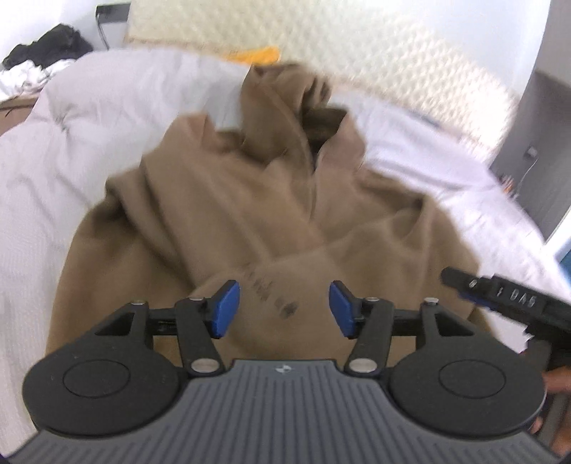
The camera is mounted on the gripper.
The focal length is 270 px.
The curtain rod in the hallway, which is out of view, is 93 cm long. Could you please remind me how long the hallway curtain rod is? The hallway curtain rod is 93 cm long.
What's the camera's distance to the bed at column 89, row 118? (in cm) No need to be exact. 45
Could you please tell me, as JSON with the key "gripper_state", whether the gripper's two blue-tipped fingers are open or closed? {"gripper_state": "open"}
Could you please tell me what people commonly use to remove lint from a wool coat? A lint roller
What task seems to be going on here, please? Grippers seem to be being used to handle or fold a brown garment on a bed.
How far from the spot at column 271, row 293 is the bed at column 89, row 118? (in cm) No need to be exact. 56
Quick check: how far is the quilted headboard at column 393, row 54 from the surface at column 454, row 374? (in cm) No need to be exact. 111
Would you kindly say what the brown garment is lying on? A bed with white bedding
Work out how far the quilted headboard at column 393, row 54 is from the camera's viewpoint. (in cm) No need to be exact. 83
